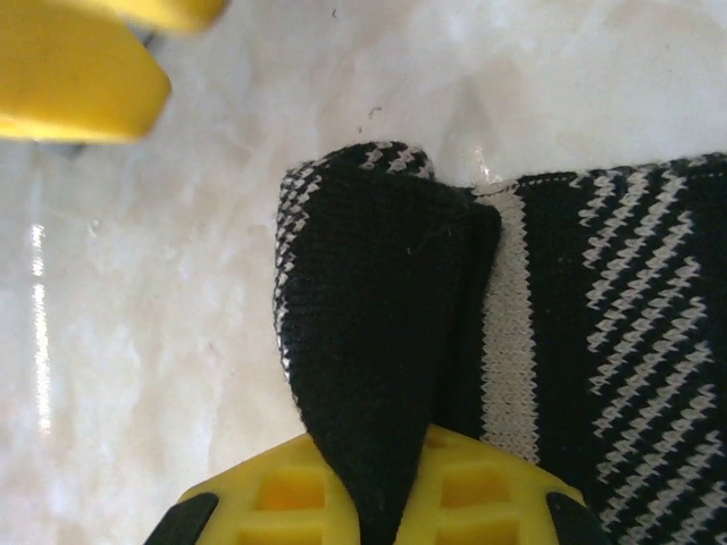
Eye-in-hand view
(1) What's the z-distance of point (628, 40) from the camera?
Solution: 9.5 centimetres
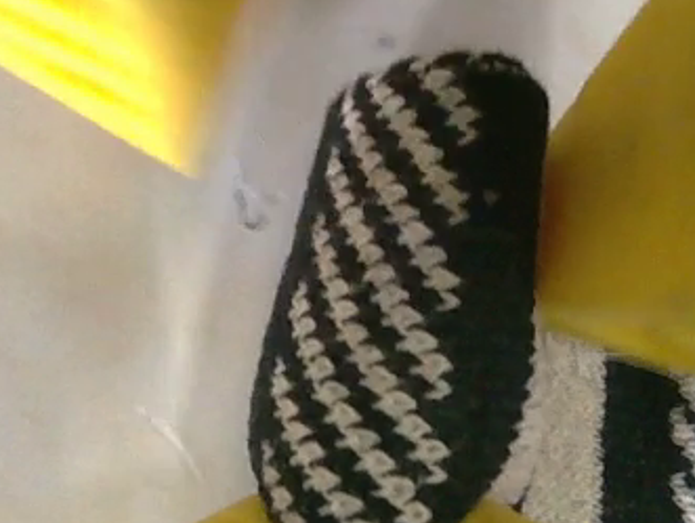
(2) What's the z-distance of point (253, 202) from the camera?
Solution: 11.0 centimetres
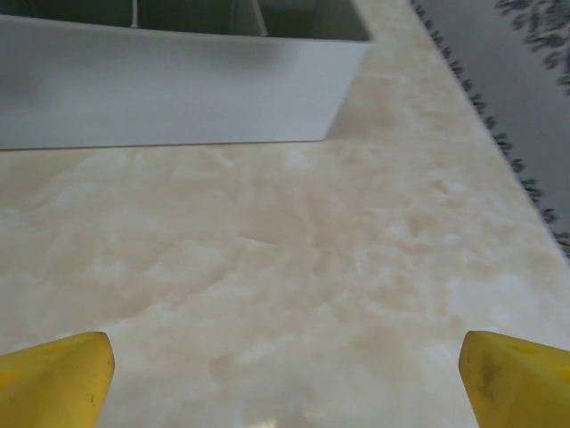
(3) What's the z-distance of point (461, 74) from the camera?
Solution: 40.9 centimetres
